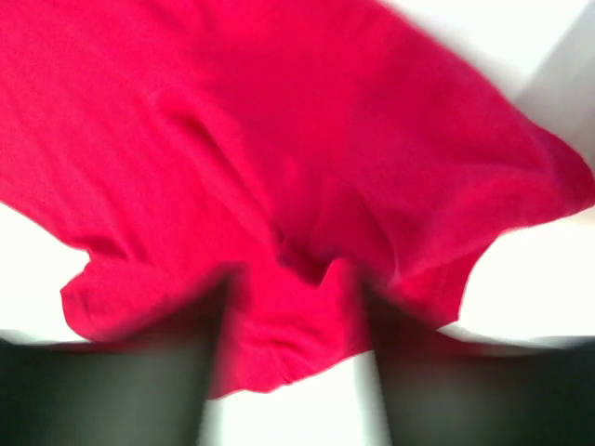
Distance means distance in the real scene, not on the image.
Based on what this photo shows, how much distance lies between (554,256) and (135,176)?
30.4cm

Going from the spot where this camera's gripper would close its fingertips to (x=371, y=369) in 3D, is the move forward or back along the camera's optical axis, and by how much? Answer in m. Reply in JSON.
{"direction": "back", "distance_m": 0.061}

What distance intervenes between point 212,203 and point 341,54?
0.136 meters

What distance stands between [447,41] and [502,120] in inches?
2.21

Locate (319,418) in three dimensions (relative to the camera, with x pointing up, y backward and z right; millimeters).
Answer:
(-178, -329, 19)

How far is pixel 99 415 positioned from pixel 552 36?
262 mm

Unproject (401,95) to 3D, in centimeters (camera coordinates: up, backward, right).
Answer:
(7.8, -22.1, 6.2)

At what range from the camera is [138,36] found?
0.786 feet

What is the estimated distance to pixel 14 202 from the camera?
1.012 ft

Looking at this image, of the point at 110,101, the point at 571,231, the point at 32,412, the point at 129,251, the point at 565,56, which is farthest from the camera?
the point at 129,251

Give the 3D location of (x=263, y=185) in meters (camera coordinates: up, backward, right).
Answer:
(0.026, -0.250, -0.024)

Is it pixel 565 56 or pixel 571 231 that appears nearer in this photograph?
pixel 565 56

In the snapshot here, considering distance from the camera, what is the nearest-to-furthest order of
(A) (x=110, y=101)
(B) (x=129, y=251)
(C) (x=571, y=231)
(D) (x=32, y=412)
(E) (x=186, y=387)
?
(D) (x=32, y=412) < (E) (x=186, y=387) < (C) (x=571, y=231) < (A) (x=110, y=101) < (B) (x=129, y=251)

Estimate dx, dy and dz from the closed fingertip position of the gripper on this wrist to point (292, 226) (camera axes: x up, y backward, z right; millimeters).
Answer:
(16, -102, -2)

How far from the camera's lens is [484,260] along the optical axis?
9.87 inches

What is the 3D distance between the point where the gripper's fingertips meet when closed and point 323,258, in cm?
10.6

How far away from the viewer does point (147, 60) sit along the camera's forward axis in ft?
0.801

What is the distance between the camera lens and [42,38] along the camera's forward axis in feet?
0.830

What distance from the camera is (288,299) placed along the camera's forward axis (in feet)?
0.927

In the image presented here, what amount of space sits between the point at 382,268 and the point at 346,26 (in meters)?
0.155

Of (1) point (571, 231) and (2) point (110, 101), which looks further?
(2) point (110, 101)

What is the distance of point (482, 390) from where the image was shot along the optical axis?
41 mm

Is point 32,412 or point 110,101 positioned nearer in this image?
point 32,412

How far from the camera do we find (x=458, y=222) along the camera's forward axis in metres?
0.219

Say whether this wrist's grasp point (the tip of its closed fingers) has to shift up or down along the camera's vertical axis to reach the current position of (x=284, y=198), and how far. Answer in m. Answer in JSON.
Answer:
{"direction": "up", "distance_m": 0.035}

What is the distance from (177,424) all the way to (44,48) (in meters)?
0.293

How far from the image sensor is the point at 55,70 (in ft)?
0.851
